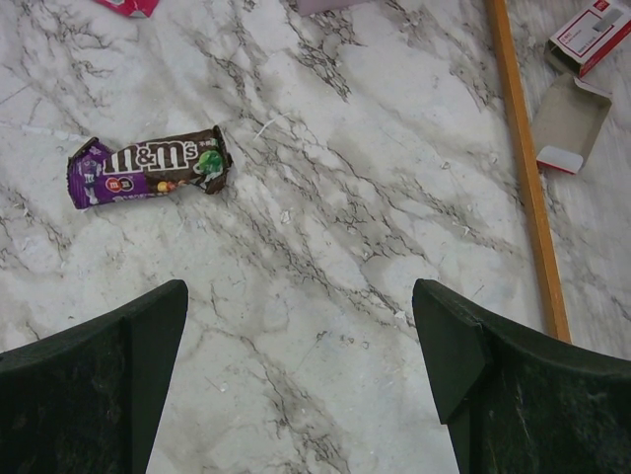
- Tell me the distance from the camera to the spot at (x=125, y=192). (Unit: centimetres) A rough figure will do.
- 30cm
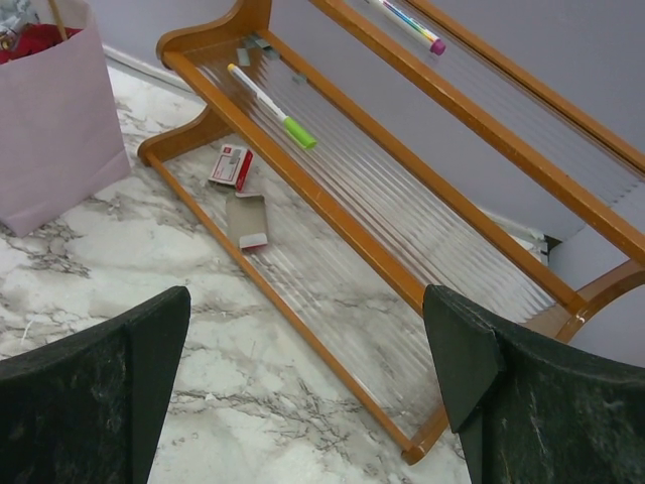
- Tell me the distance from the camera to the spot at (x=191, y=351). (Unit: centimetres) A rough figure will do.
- 42cm
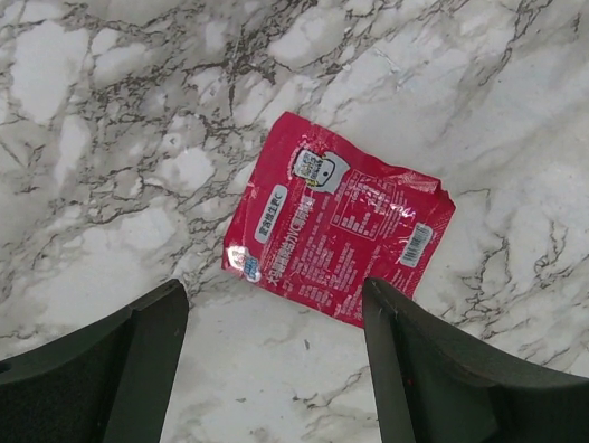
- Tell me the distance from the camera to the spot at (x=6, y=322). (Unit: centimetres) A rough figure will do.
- 28cm
